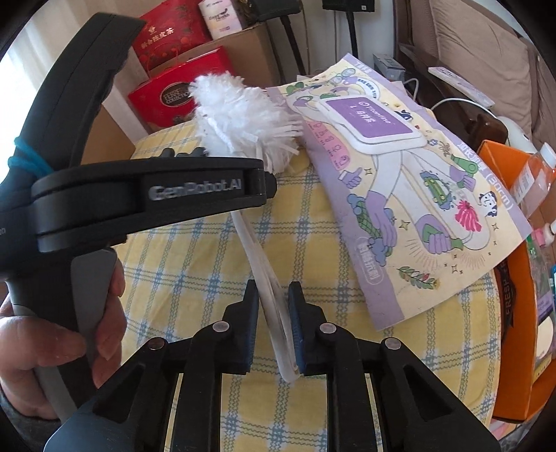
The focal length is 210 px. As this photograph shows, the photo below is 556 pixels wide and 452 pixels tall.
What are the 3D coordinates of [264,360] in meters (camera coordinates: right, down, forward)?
(-0.005, 0.078, 0.111)

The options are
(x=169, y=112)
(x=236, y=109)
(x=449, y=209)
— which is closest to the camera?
(x=449, y=209)

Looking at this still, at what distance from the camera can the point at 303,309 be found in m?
0.09

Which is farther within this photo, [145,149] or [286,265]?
[145,149]

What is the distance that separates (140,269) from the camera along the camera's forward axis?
6.68 inches

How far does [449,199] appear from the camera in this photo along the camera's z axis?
107 millimetres

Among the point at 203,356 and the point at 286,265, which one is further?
the point at 286,265

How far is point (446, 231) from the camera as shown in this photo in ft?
0.33

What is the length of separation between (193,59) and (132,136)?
0.27 m

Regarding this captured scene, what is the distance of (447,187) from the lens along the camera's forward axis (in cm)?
11.0

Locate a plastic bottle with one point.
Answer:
(535,173)

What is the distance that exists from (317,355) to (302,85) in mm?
315

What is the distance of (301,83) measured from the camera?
0.26 m

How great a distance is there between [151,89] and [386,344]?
0.72 m

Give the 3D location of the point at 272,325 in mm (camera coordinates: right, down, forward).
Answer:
(0, 50, 105)

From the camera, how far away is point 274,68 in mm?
596

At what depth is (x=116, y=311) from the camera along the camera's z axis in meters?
0.08

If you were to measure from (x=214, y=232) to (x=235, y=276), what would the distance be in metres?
0.04

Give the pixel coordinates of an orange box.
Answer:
[510,278]
